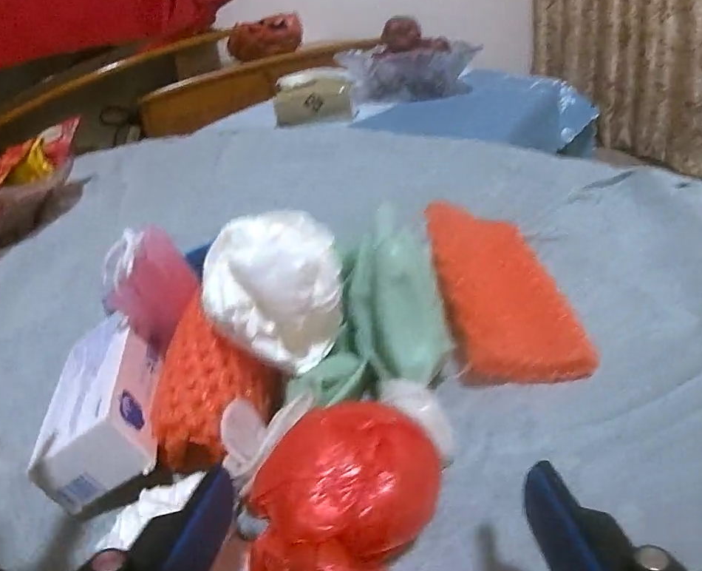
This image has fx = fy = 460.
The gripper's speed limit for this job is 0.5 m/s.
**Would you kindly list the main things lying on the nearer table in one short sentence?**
There is a white box, a pink bundle, a crumpled white item, green cloth-like material, two orange textured items and a shiny red bundle.

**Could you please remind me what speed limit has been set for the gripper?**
The gripper's speed limit is set to 0.5 m/s.

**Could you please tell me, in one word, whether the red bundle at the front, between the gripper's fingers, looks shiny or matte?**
Shiny

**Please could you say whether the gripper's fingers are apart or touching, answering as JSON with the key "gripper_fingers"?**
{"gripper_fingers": "apart"}

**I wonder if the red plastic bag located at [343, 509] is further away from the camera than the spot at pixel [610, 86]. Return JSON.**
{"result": false}

